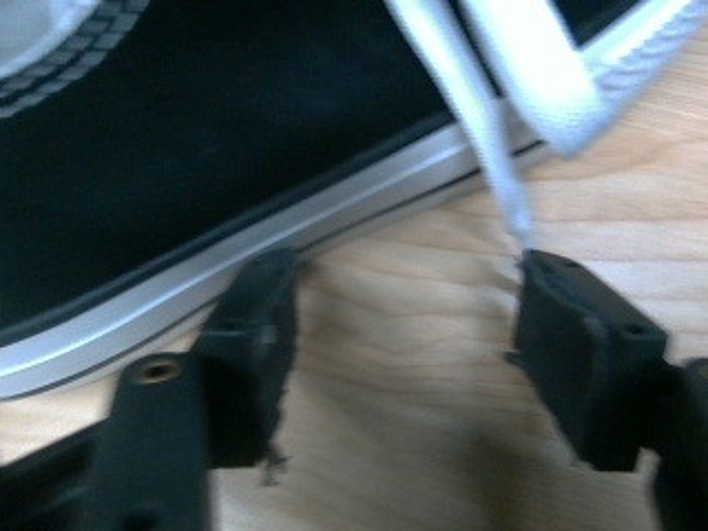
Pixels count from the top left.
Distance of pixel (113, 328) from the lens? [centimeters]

9.3

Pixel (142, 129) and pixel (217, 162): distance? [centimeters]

1.3

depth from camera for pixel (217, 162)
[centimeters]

8.4

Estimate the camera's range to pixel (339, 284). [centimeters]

12.0

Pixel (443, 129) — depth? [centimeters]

9.9

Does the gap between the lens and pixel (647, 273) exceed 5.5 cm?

yes

